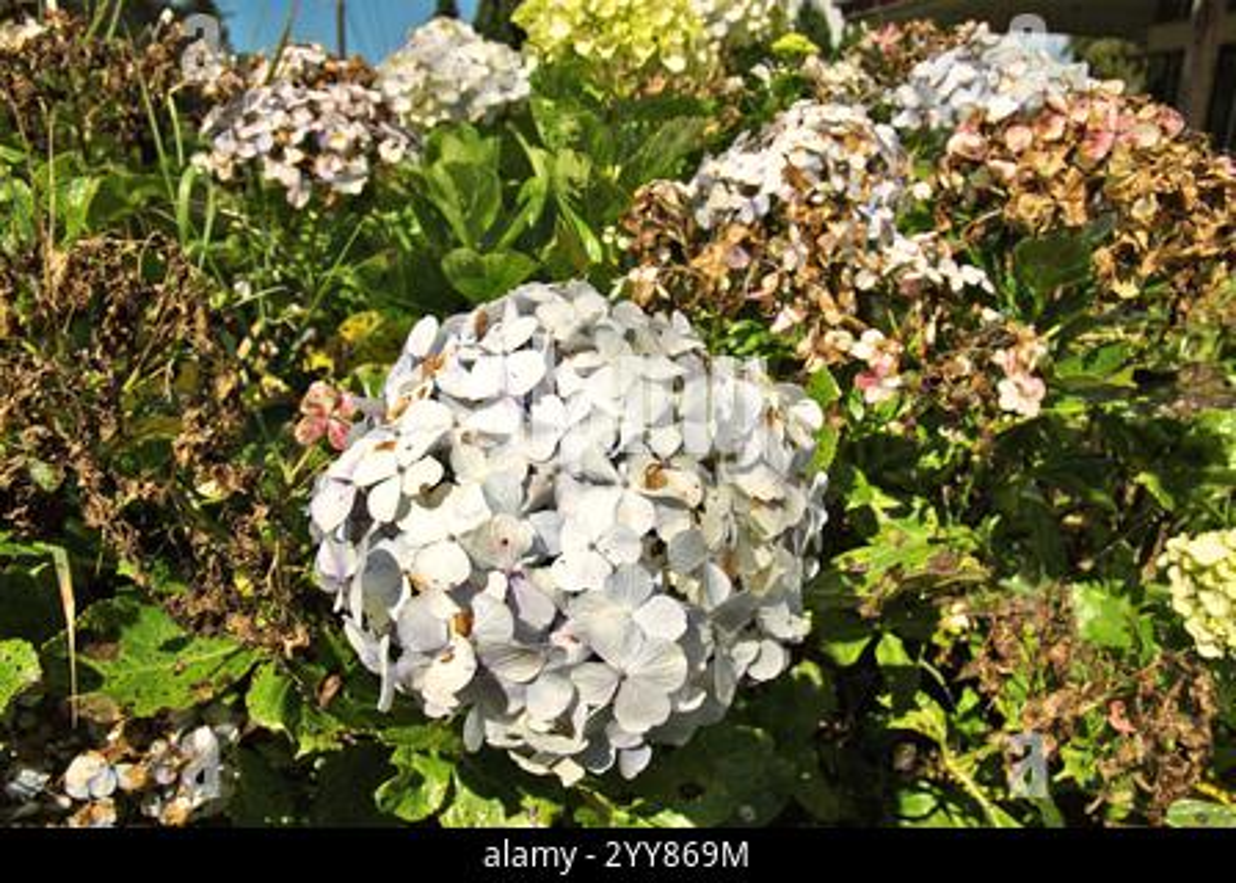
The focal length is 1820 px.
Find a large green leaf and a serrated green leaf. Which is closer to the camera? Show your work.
Large green leaf: at (153, 660), depth ~ 73.1 cm
Serrated green leaf: at (486, 271), depth ~ 87.7 cm
Compare the depths: 73.1 < 87.7
Closer: large green leaf
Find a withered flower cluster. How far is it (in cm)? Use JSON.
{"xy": [804, 244], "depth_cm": 81.4}
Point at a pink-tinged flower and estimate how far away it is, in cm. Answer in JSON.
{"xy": [878, 365], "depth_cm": 79.5}
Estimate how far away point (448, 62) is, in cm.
116.8
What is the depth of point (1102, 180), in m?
0.82
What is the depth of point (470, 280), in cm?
88.1
